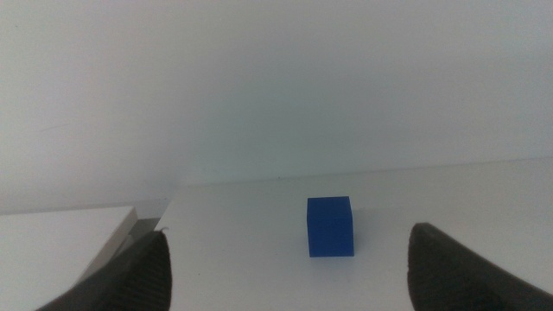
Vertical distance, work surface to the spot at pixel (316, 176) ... 0.0 cm
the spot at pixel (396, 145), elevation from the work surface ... 4.4 cm
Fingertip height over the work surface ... 20.9 cm
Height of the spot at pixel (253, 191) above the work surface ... 0.0 cm
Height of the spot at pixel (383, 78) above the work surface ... 15.2 cm
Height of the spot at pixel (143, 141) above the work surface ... 8.6 cm
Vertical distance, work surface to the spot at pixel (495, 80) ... 13.4 cm
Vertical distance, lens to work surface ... 28.3 cm
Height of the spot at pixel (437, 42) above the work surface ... 19.7 cm
